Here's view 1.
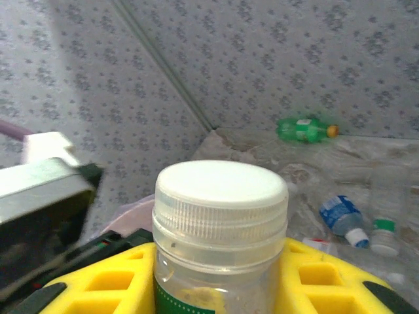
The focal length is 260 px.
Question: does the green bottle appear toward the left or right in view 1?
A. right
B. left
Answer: A

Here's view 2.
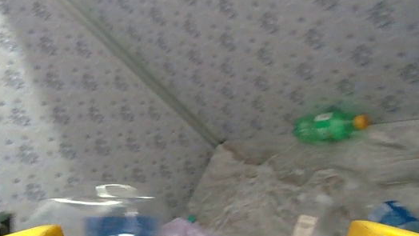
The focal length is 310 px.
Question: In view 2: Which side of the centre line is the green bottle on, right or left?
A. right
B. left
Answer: A

